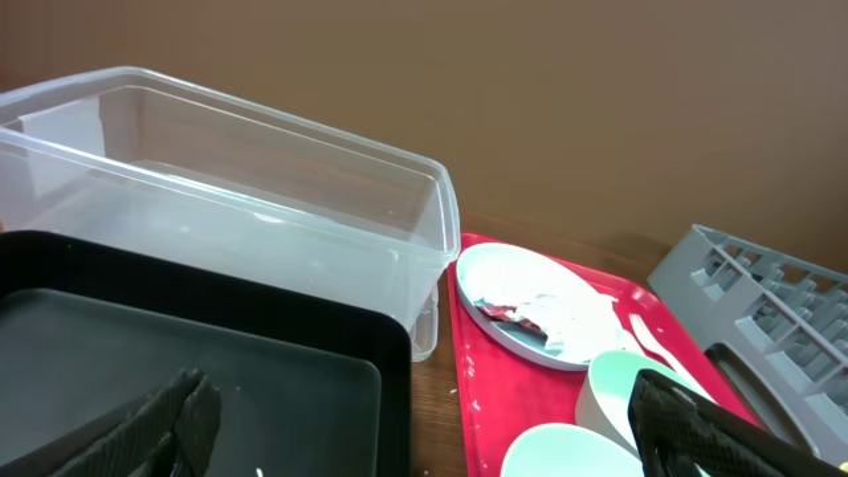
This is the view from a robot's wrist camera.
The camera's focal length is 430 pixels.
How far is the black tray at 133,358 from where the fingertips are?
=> 9.6 in
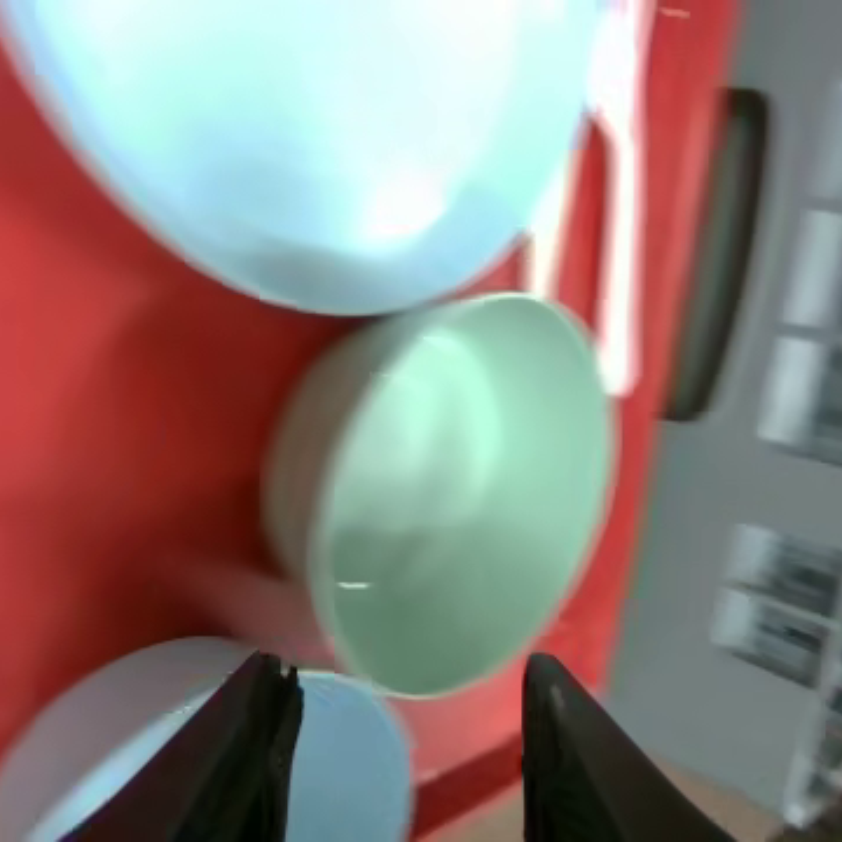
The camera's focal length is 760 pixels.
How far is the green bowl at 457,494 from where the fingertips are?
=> 6.6 in
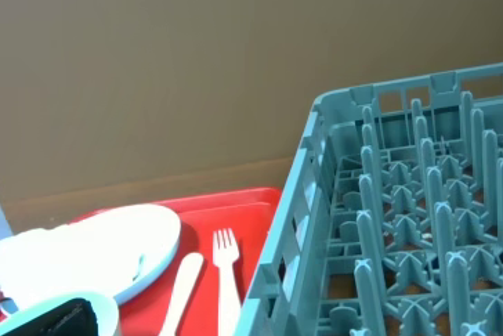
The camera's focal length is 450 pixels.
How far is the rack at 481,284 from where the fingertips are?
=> 10.8 in
